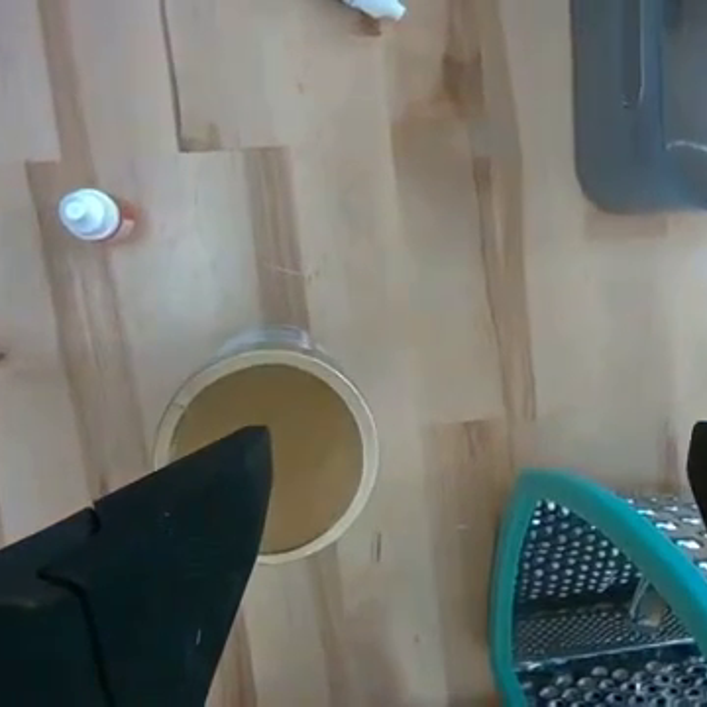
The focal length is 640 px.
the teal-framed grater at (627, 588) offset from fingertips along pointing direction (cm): 13.4
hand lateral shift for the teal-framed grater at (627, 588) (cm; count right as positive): 7.5
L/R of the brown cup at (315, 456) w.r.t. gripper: left
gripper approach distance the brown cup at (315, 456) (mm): 57
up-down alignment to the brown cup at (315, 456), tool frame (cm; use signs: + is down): 3.3
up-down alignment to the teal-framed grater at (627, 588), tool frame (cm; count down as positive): 14.5
